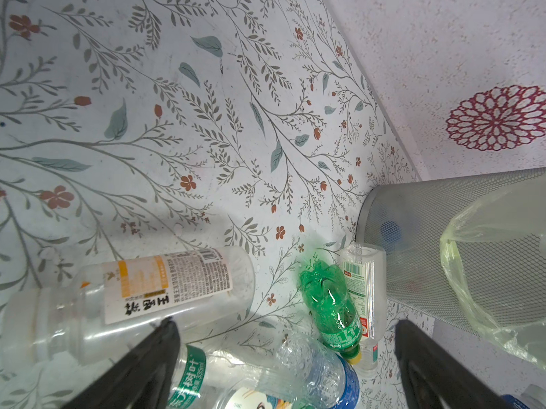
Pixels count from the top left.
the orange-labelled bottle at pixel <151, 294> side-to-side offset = 90 mm left
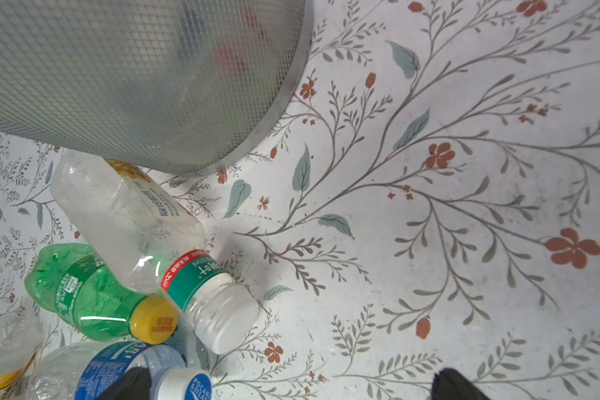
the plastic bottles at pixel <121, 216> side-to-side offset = 121 mm left
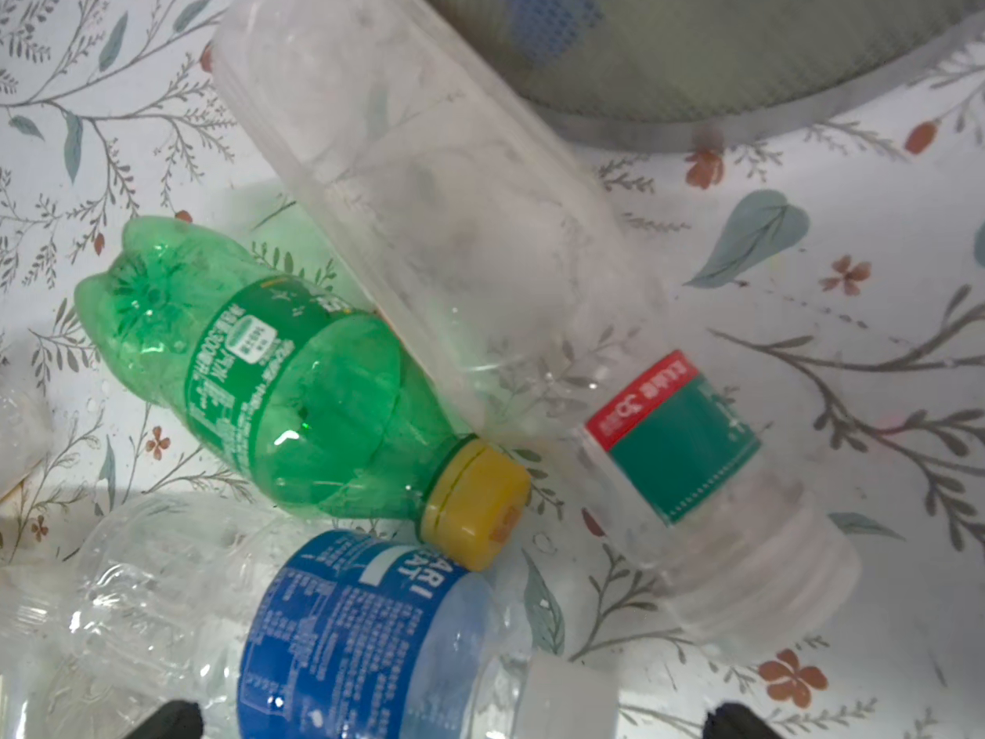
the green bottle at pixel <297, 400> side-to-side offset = 39 mm left
